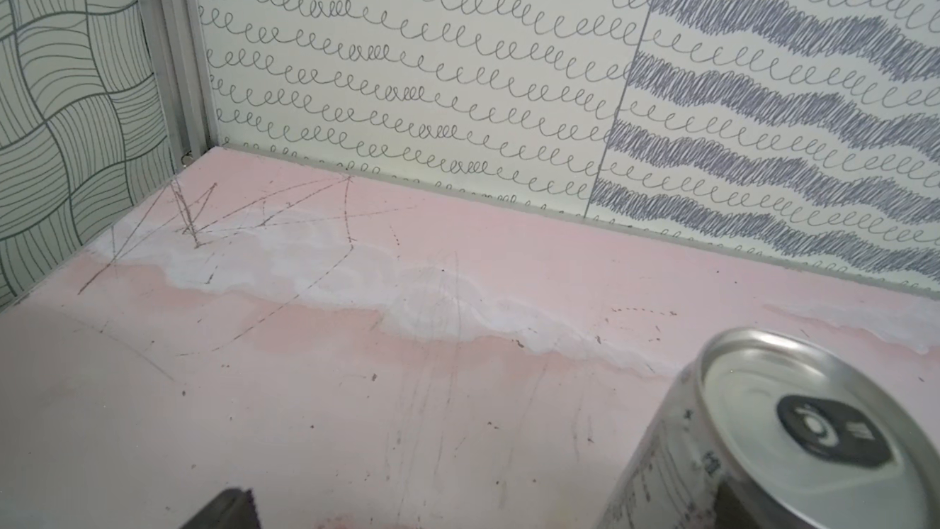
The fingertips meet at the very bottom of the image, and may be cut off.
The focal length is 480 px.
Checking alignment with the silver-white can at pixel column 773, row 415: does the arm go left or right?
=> right
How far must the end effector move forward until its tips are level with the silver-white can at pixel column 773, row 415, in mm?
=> 18
